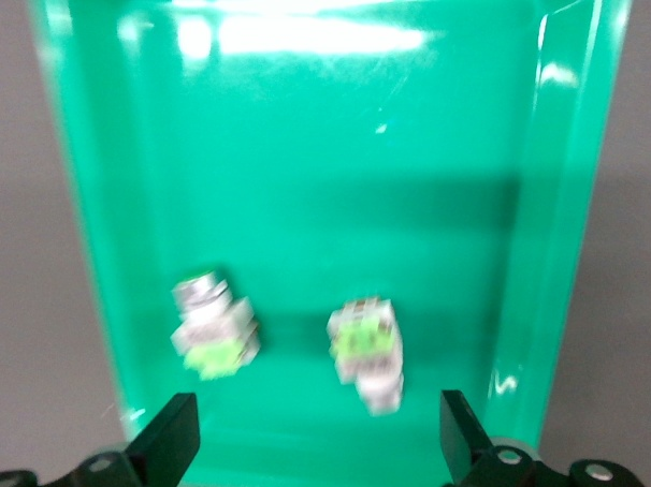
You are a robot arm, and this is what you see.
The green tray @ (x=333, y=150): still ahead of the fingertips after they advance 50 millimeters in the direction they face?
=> yes
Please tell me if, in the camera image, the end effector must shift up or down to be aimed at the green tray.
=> up
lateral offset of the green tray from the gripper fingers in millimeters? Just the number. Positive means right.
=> 3
